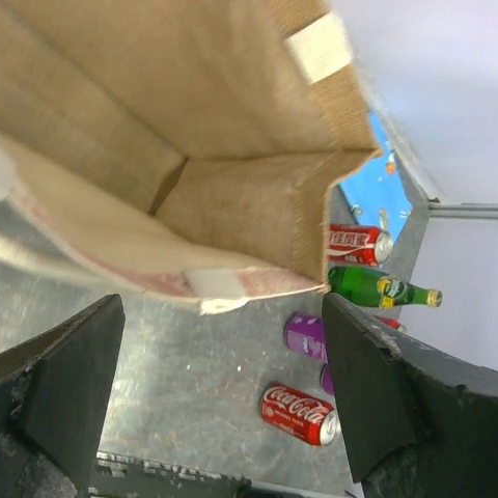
Query: What is the lateral distance, with direction, from the gripper tips to the canvas bag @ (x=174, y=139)?
(1) left: 0.055 m
(2) right: 0.055 m
Result: 1
Query: After going 0.2 m forward, am I still short of the canvas bag?
(1) Yes
(2) No
Result: 1
